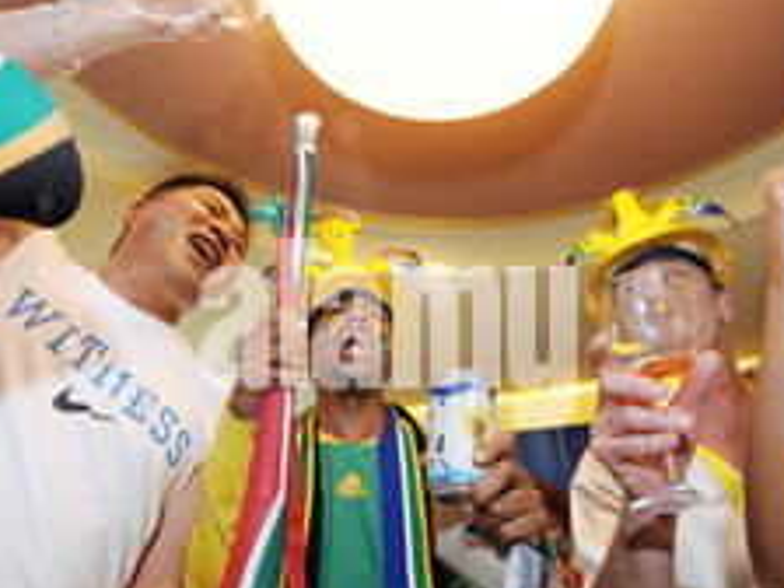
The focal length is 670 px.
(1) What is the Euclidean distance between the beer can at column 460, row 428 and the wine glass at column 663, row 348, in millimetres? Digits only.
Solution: 192
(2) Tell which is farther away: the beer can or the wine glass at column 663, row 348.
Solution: beer can
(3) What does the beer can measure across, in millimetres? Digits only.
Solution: 58
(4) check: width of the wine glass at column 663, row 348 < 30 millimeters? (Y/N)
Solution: N
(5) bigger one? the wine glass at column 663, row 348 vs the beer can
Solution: wine glass
